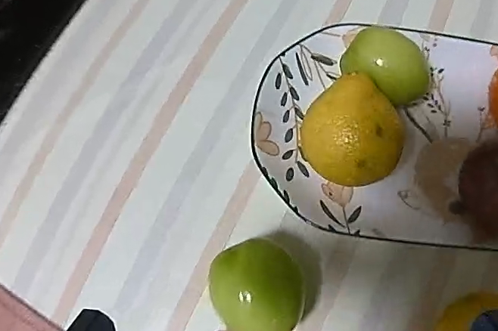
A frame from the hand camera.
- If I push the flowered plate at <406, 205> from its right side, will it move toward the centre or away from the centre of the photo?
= toward the centre
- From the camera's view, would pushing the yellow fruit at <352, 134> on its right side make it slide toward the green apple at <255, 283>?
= yes
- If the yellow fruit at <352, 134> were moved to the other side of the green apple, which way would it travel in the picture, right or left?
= left
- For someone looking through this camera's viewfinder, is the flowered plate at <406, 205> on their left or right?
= right
